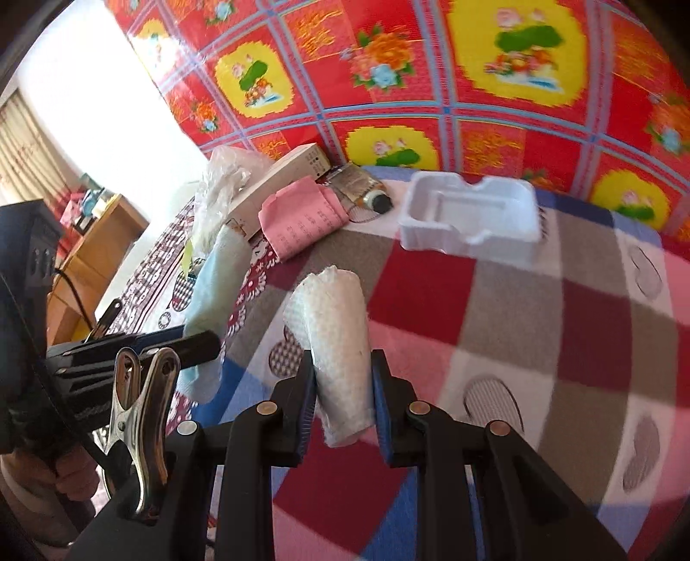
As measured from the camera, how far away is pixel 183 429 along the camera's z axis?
0.065 m

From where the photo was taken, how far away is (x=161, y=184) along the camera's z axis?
619 millimetres

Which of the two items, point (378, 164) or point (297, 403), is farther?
point (378, 164)

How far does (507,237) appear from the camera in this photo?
0.161 m

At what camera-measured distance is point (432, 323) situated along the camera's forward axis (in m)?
0.178

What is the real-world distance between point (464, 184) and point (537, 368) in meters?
0.165

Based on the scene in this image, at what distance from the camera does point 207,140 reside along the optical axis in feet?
1.189

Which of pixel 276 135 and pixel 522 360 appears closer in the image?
pixel 522 360

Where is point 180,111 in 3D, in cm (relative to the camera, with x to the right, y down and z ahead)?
(-27.7, -29.8, 30.6)

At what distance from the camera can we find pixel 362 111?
238mm

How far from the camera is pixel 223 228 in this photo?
6.43 inches

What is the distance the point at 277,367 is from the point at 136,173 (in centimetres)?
90.9

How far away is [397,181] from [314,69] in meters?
0.156

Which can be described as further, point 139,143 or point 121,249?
point 121,249

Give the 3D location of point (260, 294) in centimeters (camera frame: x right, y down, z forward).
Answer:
(-8.2, 0.4, 24.6)

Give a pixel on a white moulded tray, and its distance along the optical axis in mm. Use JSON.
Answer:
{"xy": [470, 220], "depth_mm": 209}

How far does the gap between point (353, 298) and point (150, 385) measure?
93 millimetres

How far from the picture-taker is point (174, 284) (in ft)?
1.029

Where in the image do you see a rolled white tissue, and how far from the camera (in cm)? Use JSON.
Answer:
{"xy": [337, 328], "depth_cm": 11.4}
